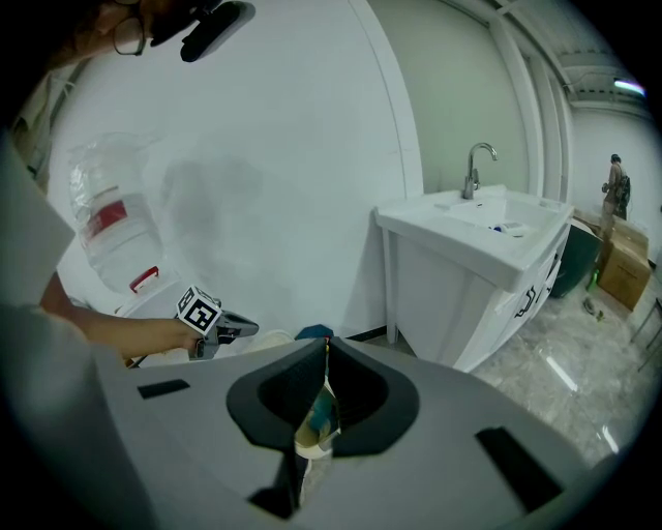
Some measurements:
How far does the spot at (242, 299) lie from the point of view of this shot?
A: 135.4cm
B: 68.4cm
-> B
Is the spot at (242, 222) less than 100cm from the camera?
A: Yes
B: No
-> A
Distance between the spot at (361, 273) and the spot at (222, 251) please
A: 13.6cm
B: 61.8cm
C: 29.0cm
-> B
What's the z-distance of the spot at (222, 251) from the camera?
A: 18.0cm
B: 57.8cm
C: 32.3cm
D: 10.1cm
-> B
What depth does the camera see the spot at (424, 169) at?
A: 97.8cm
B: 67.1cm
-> B
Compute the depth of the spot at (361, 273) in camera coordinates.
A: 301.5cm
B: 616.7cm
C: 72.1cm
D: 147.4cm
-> C
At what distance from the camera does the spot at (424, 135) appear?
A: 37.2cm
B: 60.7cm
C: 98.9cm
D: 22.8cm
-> B
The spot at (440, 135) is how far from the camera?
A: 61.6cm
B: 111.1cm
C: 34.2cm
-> A
